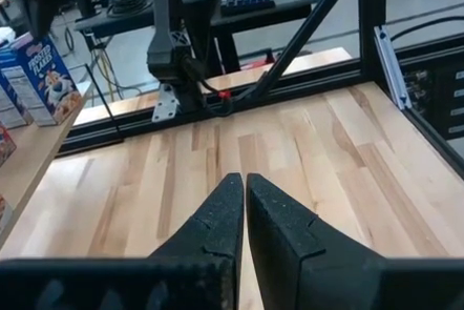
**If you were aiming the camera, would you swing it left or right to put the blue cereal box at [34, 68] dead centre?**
left

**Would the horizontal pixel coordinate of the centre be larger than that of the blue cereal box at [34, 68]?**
yes

